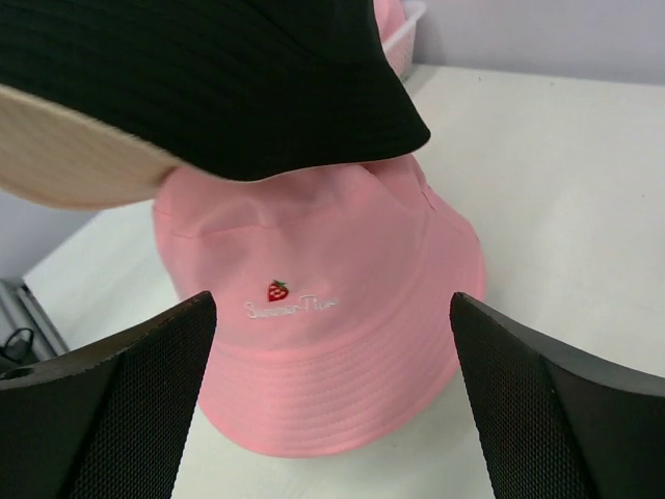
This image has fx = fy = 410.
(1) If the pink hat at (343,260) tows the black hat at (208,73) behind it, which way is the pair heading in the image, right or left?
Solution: right
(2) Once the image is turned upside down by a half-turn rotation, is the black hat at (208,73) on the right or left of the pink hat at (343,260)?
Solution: right
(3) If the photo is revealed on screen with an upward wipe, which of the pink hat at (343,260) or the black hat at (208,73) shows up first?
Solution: the pink hat
